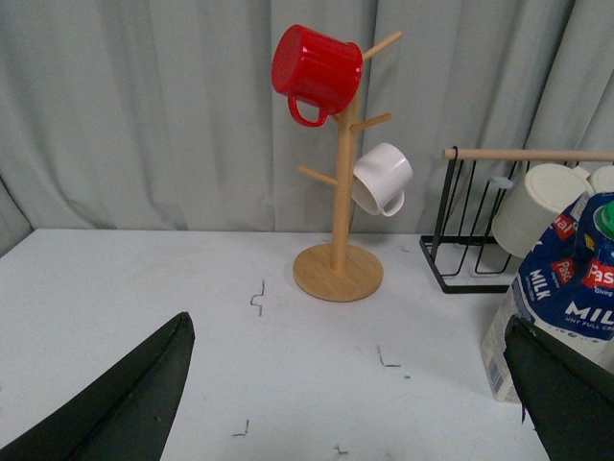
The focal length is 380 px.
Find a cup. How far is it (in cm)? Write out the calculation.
Position in the image: (317, 71)
Endpoints: (298, 122), (327, 37)
Size in pixels = √((327 - 298)² + (122 - 37)²) = 90 px
Physical size ≈ 8.3 cm
Distance = focal length × physical size / size in pixels = 380 × 8.3 / 90 = 35.0 cm
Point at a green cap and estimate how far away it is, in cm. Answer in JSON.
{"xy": [604, 216], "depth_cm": 27.4}
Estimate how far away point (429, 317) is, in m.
0.47
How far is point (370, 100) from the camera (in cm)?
49.5
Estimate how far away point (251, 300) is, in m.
0.50
